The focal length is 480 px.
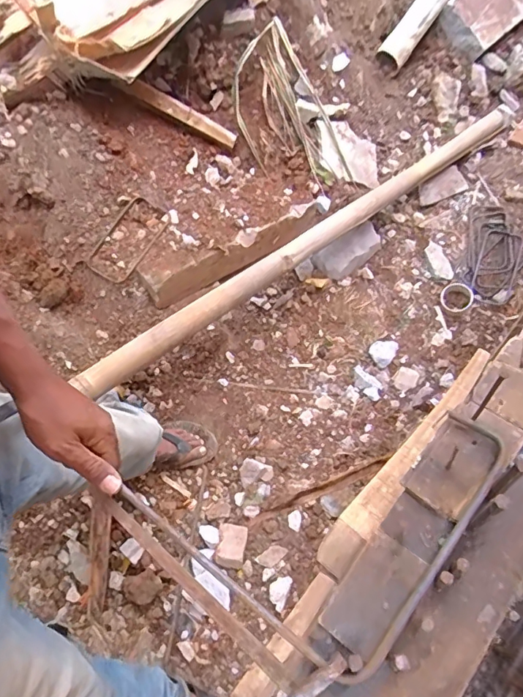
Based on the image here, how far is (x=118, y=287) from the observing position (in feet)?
4.069

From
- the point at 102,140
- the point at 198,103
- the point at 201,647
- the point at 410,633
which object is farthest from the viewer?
the point at 198,103

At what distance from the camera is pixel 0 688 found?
0.466m

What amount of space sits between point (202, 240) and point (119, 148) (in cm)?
32.9

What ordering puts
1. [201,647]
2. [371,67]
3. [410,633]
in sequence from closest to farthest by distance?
1. [410,633]
2. [201,647]
3. [371,67]

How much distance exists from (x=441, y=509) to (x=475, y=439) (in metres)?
0.073

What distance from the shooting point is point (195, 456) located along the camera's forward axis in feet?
3.806

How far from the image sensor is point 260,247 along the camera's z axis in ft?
4.657

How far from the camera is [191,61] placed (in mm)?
1495

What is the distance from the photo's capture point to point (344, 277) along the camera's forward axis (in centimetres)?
147.2

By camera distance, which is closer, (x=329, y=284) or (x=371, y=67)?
(x=329, y=284)

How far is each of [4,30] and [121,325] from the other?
0.735 metres

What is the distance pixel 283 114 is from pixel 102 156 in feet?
1.866

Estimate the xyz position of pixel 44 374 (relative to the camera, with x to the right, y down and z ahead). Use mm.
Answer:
(-192, 24, 430)

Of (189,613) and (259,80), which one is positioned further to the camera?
(259,80)

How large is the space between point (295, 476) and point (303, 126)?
3.476ft

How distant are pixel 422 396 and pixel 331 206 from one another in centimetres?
66.6

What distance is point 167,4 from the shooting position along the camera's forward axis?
1.287m

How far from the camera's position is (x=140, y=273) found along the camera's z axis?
4.088ft

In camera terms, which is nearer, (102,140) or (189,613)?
(189,613)

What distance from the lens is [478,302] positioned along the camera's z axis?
4.715 ft

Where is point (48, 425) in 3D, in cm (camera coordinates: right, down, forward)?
(-18.7, 6.8, 42.3)

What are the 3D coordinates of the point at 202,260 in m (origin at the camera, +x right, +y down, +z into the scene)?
(-0.153, -0.224, 1.272)
